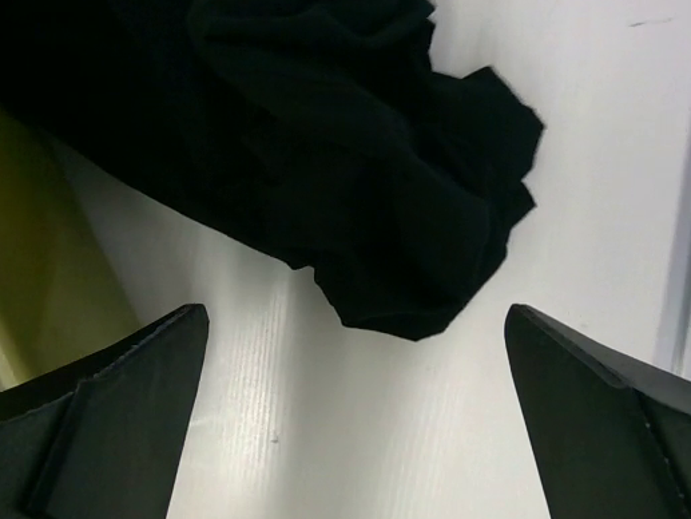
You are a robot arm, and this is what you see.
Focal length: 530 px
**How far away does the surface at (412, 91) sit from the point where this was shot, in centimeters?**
26.8 cm, roughly.

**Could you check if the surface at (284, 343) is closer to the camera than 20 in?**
yes

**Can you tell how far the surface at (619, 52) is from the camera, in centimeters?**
32.9 cm.

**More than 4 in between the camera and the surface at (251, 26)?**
yes

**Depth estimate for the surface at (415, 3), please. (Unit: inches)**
Close to 10.5 in.

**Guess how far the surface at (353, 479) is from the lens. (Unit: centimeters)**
The camera is 33.4 cm from the surface at (353, 479).

